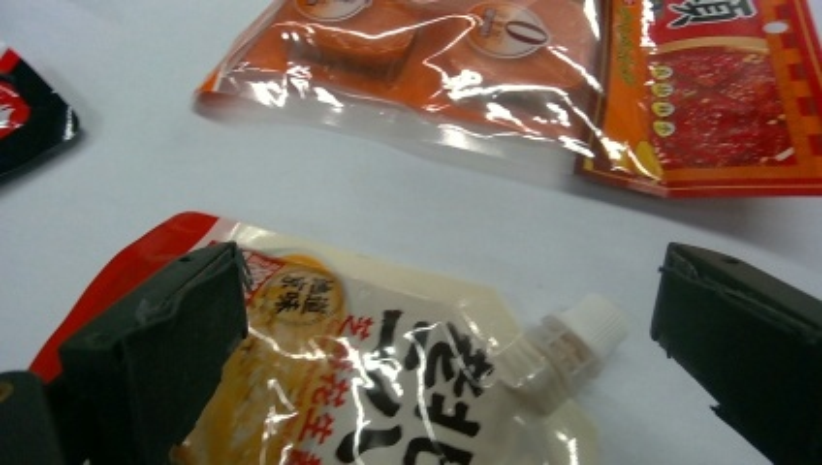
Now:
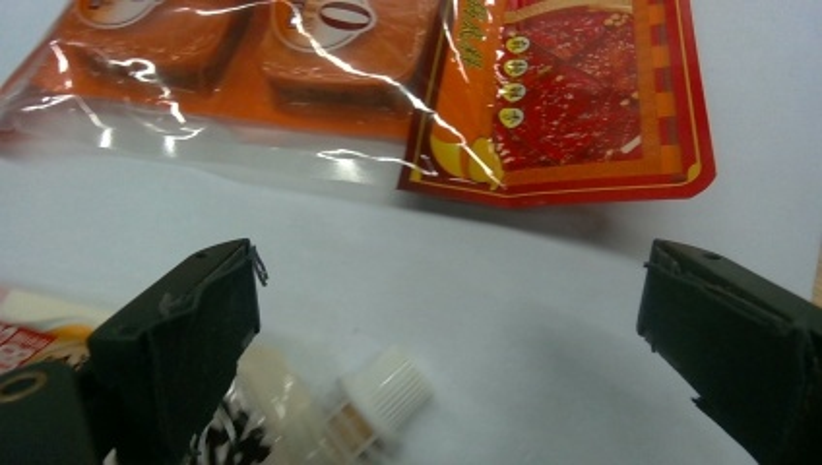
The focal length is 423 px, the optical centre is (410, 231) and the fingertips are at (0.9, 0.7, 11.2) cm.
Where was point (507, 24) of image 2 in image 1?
[650, 55]
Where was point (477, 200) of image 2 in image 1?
[644, 189]
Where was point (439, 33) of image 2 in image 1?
[601, 55]
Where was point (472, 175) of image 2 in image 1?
[636, 169]
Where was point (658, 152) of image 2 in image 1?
[811, 160]
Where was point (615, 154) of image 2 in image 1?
[770, 160]
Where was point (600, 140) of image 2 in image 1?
[753, 149]
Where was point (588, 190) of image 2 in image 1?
[748, 187]
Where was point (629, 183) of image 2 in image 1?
[787, 183]
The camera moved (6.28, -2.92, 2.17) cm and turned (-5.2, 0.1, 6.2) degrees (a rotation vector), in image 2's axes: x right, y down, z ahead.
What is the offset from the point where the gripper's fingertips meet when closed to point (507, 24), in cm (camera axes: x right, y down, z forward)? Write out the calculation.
In image 1: (650, 55)
Lens distortion: small
With the camera's turn undone = (650, 55) rotated by (5.2, -0.1, -6.2) degrees = (637, -18)
Disparity in x = 637 - 507 = 130 px
Pixels from centre = 637 - 410 = 227 px
Depth = (focal length * move right - pixels from centre * move ahead) / disparity = (423 * 6.28 - 227 * 2.17) / 130 = (2656.44 - 492.59) / 130 = 2163.85 / 130 = 16.6 cm
Right of the camera = (x - centre x) * depth / focal length = (507 - 410) * 16.6 / 423 = 3.8 cm
Down from the camera = (y - centre y) * depth / focal length = (24 - 231) * 16.6 / 423 = -8.1 cm
Offset = (right, down, depth) - fingertips = (3.8, -8.1, 16.6) - (0.9, 0.7, 11.2) = (2.9, -8.8, 5.4) cm
If I closed now, would that point be between the fingertips? no
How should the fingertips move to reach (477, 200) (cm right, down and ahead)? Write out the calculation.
In image 1: (644, 189)
Lens distortion: small
With the camera's turn undone = (644, 189) rotated by (5.2, -0.1, -6.2) degrees = (639, 124)
Disparity in x = 639 - 477 = 162 px
Pixels from centre = 639 - 410 = 229 px
Depth = (focal length * move right - pixels from centre * move ahead) / disparity = (423 * 6.28 - 229 * 2.17) / 162 = (2656.44 - 496.93) / 162 = 2159.51 / 162 = 13.3 cm
Right of the camera = (x - centre x) * depth / focal length = (477 - 410) * 13.3 / 423 = 2.1 cm
Down from the camera = (y - centre y) * depth / focal length = (200 - 231) * 13.3 / 423 = -1.0 cm
Offset = (right, down, depth) - fingertips = (2.1, -1.0, 13.3) - (0.9, 0.7, 11.2) = (1.2, -1.7, 2.1) cm
If I closed now, would that point be between the fingertips? no
